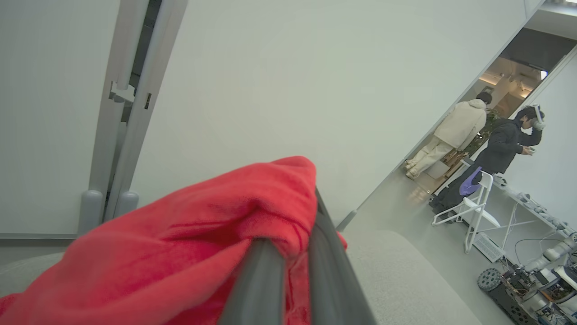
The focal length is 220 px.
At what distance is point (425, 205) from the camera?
2948 millimetres

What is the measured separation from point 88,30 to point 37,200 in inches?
15.18

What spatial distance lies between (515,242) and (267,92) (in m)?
3.27

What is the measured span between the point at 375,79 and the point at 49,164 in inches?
31.49

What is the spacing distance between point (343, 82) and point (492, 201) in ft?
10.00

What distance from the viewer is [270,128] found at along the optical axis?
0.59 meters

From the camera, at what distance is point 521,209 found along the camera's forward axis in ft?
7.83

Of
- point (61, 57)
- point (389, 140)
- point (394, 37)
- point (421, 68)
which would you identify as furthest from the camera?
point (389, 140)

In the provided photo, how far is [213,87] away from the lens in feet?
1.53

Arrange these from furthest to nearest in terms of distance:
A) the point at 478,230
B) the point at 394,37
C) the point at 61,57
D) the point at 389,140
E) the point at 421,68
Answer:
the point at 478,230
the point at 389,140
the point at 421,68
the point at 394,37
the point at 61,57

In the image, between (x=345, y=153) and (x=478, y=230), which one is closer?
(x=345, y=153)

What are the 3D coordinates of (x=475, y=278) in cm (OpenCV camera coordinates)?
(168.9, 90.3, 198.2)

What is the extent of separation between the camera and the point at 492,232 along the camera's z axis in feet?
8.27

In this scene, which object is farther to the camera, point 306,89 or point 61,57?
point 306,89

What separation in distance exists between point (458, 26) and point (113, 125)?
94.5cm

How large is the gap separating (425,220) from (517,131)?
52.61 inches

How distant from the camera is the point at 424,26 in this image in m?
0.60

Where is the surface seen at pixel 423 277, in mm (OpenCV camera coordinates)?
(392, 287, 647)

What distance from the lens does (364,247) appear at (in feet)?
2.11

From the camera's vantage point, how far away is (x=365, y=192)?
1038 millimetres

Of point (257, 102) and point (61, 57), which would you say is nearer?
point (61, 57)

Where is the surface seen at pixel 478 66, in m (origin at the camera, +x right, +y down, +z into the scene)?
(0.724, -0.433, 0.832)

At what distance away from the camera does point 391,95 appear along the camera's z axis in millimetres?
713
